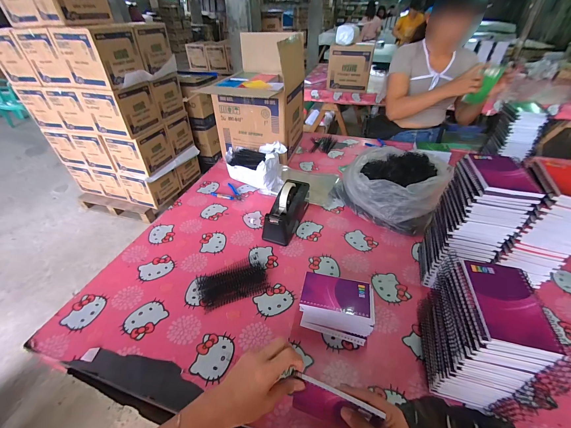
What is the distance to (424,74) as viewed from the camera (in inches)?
45.49

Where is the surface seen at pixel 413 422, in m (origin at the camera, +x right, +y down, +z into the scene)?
(0.207, 0.336, 0.411)

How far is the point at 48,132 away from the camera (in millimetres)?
2071

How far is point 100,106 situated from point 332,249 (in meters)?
1.93

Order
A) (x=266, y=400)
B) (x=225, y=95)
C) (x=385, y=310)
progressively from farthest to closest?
(x=225, y=95), (x=385, y=310), (x=266, y=400)

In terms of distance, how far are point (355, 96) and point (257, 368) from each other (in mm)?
2188

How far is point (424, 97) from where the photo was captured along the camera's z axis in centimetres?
105.7

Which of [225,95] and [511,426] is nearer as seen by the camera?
[511,426]

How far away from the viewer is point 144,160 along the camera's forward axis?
193.6 centimetres

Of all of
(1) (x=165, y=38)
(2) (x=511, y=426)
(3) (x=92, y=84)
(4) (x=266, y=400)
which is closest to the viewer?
(4) (x=266, y=400)

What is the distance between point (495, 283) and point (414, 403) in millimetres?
243

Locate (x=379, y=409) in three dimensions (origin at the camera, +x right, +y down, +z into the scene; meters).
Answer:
(0.130, 0.270, 0.352)

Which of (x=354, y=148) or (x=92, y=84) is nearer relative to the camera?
(x=354, y=148)

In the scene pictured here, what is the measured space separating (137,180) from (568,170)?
2.38m

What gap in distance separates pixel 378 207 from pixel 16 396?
1.87 metres

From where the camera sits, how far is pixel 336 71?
1968 millimetres

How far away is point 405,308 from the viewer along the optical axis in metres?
0.56

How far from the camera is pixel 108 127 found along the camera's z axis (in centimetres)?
180.4

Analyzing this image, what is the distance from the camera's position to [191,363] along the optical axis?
0.48 m

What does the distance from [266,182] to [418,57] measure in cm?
93.2

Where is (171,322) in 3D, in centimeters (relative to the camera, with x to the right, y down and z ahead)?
(-24.1, 23.1, 54.2)

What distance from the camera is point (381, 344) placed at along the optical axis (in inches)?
19.93

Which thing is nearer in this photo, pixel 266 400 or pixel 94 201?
pixel 266 400
